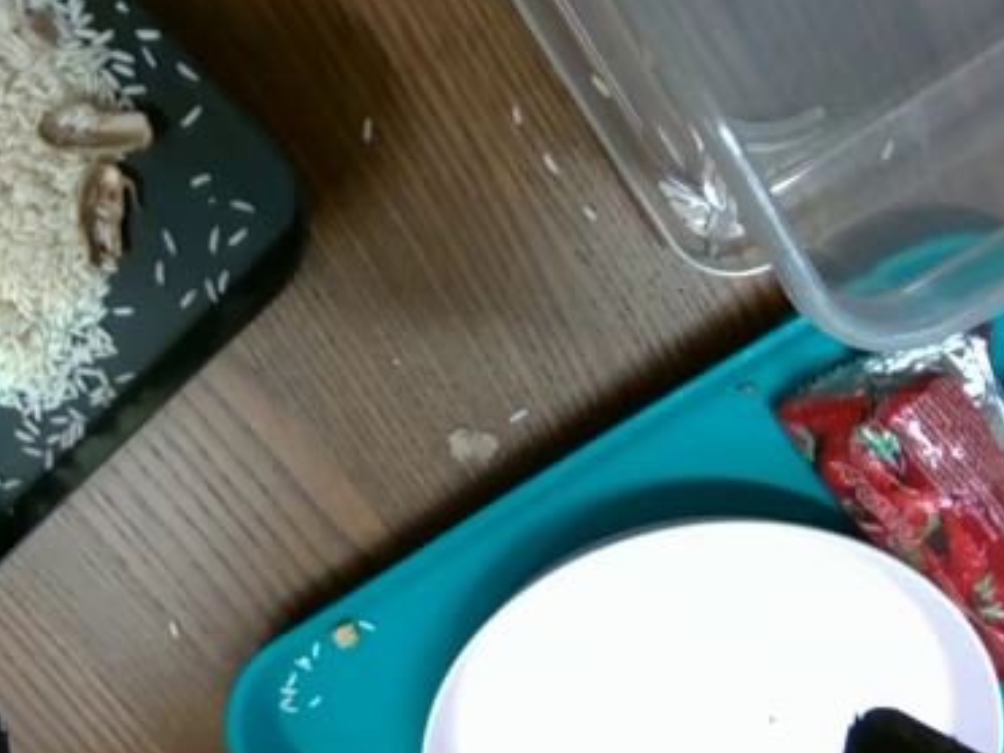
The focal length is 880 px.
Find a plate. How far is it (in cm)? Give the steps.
Location: (654, 694)
Endpoints: (429, 720), (1001, 714)
Apparent size = sqrt((1001 - 429)^2 + (720 - 714)^2) = 572 px
True size ≈ 18.1 cm
Distance = focal length * true size / apparent size = 880 * 18.1 / 572 = 27.8 cm
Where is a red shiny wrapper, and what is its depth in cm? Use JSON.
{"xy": [924, 470], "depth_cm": 23.7}
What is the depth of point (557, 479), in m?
0.268
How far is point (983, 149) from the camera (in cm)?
23.3
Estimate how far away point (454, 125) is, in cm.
23.8
